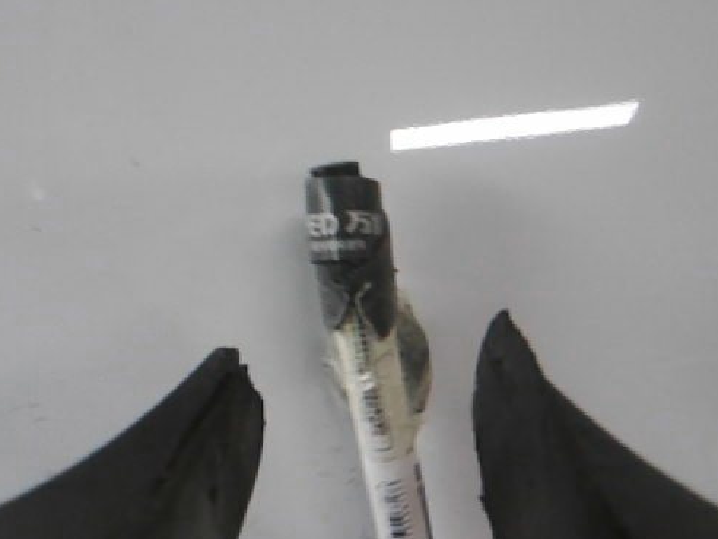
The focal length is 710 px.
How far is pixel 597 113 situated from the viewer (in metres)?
0.205

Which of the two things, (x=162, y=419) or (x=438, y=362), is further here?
(x=438, y=362)

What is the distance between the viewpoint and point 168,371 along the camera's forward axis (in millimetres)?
208

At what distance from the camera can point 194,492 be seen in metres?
0.090

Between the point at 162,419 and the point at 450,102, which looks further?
the point at 450,102

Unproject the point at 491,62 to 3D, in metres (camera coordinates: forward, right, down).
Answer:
(0.202, 0.038, -0.059)

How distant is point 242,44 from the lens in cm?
19.6

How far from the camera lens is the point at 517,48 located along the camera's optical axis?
202mm

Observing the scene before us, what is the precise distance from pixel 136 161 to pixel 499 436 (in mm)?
132

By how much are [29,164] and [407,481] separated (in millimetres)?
133

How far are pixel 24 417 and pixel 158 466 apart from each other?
0.146 metres

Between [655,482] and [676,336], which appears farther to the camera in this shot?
[676,336]

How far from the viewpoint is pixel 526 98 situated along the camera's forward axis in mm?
203

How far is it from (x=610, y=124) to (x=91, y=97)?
0.147m

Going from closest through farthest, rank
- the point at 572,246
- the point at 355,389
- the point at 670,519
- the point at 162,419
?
the point at 670,519, the point at 162,419, the point at 355,389, the point at 572,246

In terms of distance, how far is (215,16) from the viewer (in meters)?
0.195

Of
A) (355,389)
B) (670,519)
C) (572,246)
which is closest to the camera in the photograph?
(670,519)

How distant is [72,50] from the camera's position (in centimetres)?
19.4

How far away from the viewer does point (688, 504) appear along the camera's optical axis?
7.6 centimetres

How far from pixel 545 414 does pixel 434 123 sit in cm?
12.2

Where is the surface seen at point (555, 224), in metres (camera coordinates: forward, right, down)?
(0.209, 0.057, -0.013)

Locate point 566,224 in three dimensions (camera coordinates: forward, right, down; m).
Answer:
(0.209, 0.061, -0.013)
